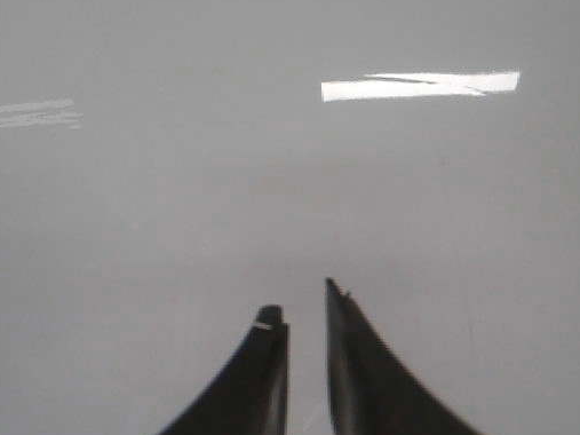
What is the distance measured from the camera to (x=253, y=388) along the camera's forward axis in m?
0.082

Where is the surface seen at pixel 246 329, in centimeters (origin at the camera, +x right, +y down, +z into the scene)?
(-3.1, 7.9, 40.8)

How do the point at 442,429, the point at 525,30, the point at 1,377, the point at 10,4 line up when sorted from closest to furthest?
1. the point at 442,429
2. the point at 525,30
3. the point at 10,4
4. the point at 1,377

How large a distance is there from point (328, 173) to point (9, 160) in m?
0.230

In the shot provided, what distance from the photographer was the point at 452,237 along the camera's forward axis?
0.378 metres

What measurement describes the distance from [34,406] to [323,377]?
0.221 metres

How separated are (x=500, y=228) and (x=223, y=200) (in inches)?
7.41

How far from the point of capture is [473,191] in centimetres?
37.2

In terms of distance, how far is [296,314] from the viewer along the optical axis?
1.314 feet

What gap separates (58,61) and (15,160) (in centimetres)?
7.9

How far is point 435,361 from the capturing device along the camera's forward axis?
393mm

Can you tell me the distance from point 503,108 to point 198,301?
24.7 cm

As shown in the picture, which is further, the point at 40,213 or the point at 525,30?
the point at 40,213

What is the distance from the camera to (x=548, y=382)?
388 mm

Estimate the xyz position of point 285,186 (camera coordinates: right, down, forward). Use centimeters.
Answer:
(-0.3, -2.2, 38.8)

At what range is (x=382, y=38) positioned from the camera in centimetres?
36.9

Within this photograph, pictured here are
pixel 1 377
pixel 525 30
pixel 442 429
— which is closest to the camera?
pixel 442 429

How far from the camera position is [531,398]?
0.391 meters

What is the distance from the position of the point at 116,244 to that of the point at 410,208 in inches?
8.26

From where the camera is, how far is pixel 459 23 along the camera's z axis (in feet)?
1.186

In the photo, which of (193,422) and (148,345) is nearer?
(193,422)

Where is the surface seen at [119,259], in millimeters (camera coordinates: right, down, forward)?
(-123, 30, 411)
